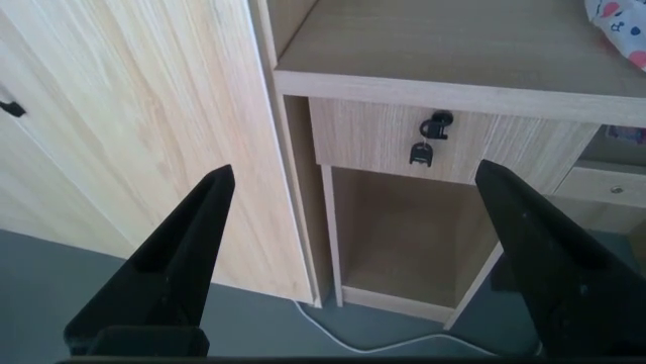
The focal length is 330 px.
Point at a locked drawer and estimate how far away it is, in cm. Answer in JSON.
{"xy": [366, 132], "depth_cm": 37.4}
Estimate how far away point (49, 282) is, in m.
0.92
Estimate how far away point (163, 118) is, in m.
0.41
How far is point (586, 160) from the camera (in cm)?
35.6
